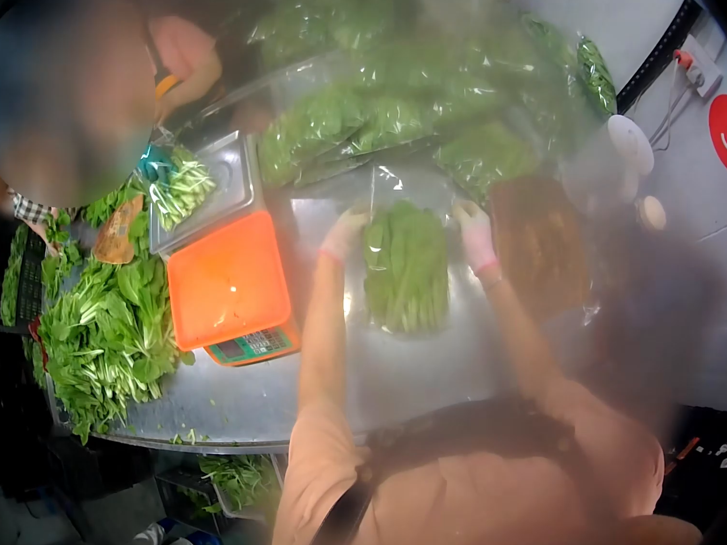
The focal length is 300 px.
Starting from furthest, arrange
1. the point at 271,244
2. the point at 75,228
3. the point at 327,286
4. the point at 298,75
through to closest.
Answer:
the point at 75,228, the point at 298,75, the point at 271,244, the point at 327,286

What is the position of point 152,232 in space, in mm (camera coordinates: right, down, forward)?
(-536, -104, 614)

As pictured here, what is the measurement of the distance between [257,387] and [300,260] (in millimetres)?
314

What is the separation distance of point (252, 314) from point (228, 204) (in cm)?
26.7

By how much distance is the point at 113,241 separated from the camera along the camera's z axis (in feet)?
2.311

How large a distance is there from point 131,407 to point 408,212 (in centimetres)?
94.8

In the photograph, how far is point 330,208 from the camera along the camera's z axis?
0.703 metres

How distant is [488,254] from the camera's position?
1.489 feet

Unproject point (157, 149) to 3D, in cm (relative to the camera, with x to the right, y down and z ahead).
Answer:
(-49.8, -30.6, 55.1)

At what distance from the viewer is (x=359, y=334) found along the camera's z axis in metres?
0.637

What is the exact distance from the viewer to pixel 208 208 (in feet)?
2.038

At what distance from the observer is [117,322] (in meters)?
0.547

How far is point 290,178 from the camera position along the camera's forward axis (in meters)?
0.632

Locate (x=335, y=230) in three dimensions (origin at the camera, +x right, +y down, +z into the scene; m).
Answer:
(-0.047, -0.072, 0.506)

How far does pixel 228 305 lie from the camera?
540mm

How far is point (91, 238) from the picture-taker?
2.698 feet

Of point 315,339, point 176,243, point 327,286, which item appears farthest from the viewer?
point 176,243

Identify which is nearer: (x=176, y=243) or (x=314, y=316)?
(x=314, y=316)

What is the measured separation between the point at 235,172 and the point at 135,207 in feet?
1.573

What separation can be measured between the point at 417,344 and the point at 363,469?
35.5 cm

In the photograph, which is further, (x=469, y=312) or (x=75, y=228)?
(x=75, y=228)

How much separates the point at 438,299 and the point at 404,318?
0.072 meters
